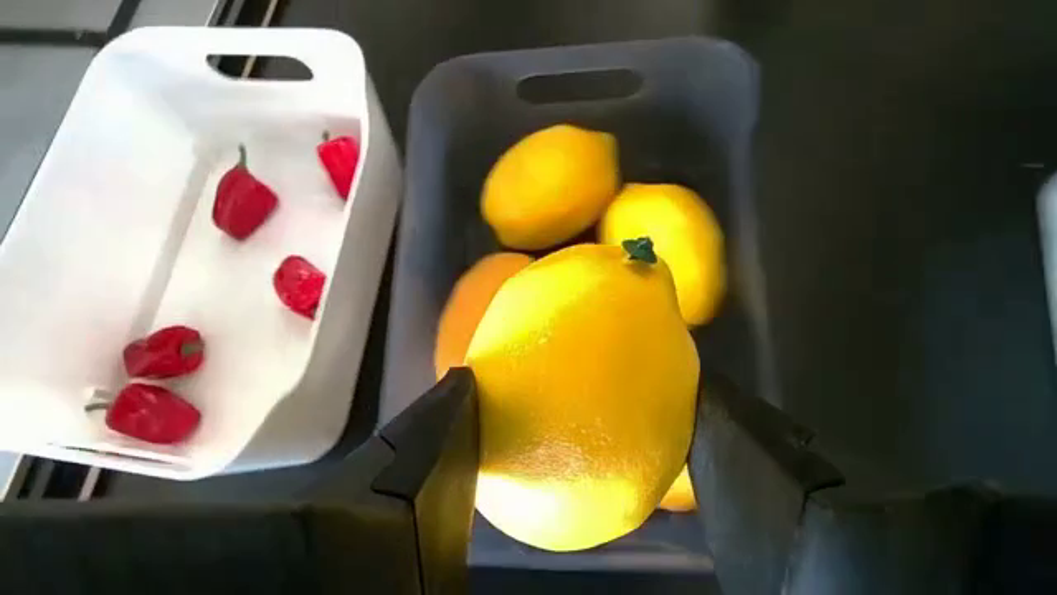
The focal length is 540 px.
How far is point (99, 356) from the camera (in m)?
0.27
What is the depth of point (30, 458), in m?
0.27
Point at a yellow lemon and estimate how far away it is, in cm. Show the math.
Position in the image: (658, 212)
Endpoints: (621, 191), (724, 289)
Apparent size = sqrt((724 - 621)**2 + (289 - 191)**2) = 142 px
Physical size ~ 6.1 cm
Distance = focal length * physical size / apparent size = 540 * 6.1 / 142 = 23.2 cm
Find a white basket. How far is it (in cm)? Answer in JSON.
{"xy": [123, 266], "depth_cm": 27.8}
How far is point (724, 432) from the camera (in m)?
0.08
